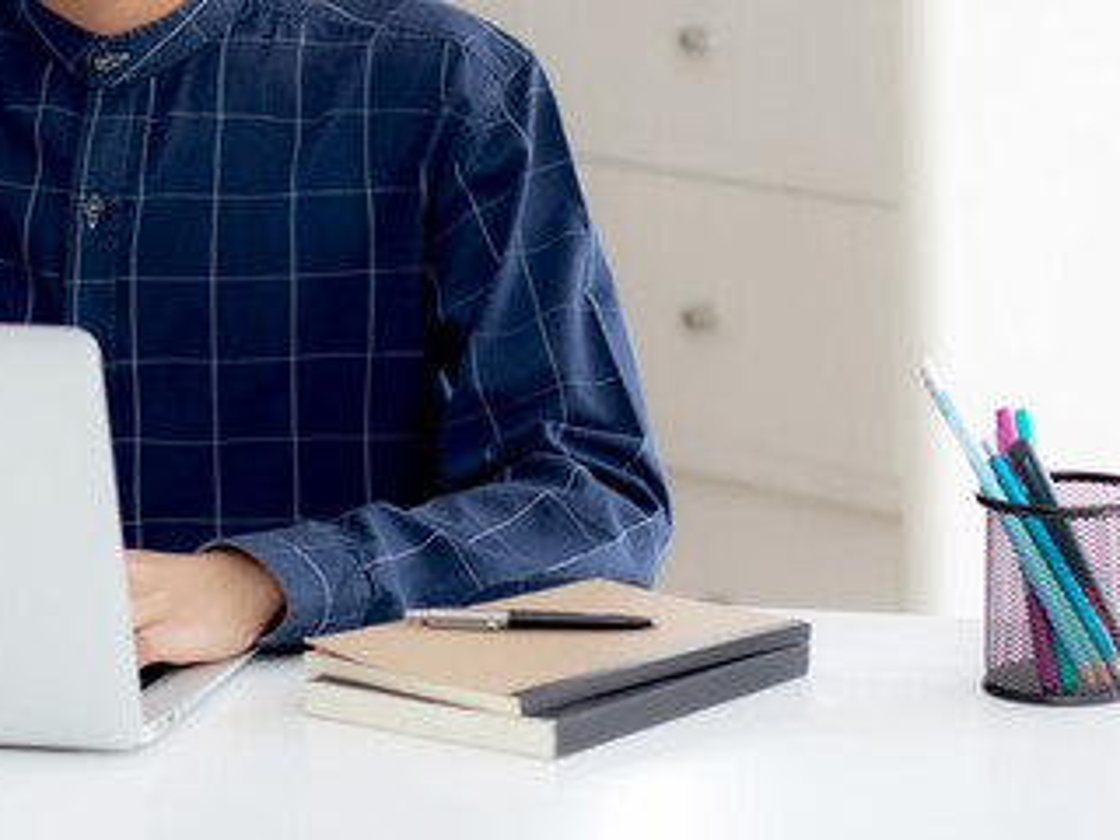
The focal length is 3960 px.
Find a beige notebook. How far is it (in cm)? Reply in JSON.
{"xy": [551, 649], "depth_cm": 186.5}
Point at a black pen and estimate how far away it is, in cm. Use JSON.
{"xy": [523, 621], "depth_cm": 191.4}
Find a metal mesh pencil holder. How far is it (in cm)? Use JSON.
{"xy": [1069, 593], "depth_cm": 186.1}
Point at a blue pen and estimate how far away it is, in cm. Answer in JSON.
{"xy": [1020, 544], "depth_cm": 185.5}
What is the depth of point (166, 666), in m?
1.95
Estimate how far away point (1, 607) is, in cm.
178.8
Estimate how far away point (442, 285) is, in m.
2.40
